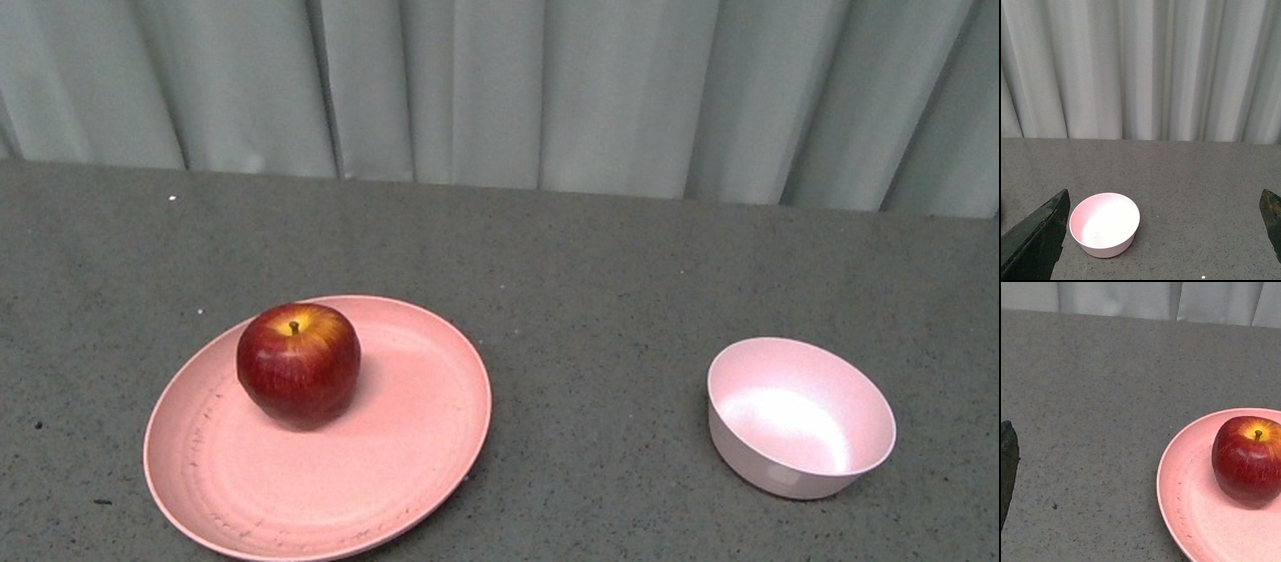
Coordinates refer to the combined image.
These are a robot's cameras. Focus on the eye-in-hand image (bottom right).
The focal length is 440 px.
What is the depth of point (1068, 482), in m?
0.445
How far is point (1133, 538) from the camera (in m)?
0.394
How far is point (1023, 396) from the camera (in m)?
0.559
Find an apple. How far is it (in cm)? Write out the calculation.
Position in the image: (1254, 459)
Endpoints: (1252, 416), (1252, 507)
Apparent span = 507 - 416 = 91 px
Actual span: about 8.5 cm
Depth = focal length * actual span / apparent span = 440 * 8.5 / 91 = 41.1 cm
